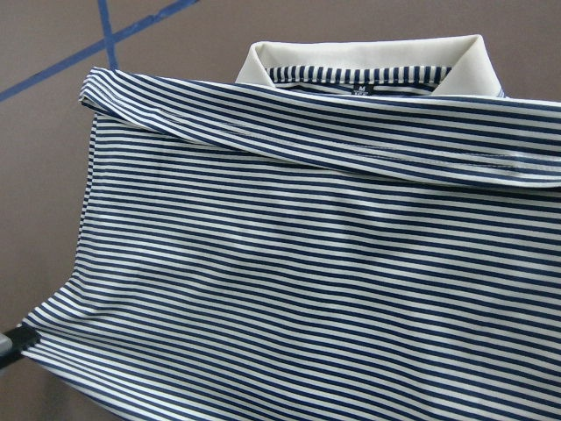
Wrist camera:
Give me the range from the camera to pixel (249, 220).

That's 27 centimeters.

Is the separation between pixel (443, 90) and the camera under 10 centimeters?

no

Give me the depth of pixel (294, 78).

About 28 centimeters from the camera.

